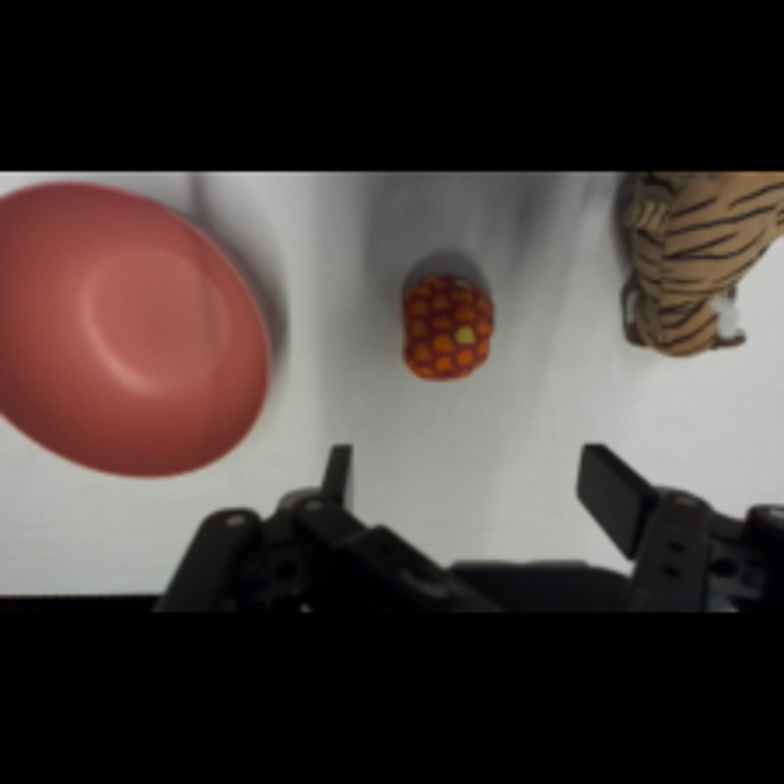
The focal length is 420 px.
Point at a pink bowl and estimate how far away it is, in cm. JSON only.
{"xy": [127, 330], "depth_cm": 29.1}
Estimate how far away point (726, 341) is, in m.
0.252
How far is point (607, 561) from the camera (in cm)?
39.6
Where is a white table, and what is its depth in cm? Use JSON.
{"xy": [526, 404], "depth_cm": 32.4}
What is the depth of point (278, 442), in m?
0.332
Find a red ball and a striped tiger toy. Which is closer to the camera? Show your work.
Red ball: pixel (449, 327), depth ~ 25.1 cm
Striped tiger toy: pixel (698, 260), depth ~ 22.4 cm
Compare the depths: 22.4 < 25.1
Closer: striped tiger toy
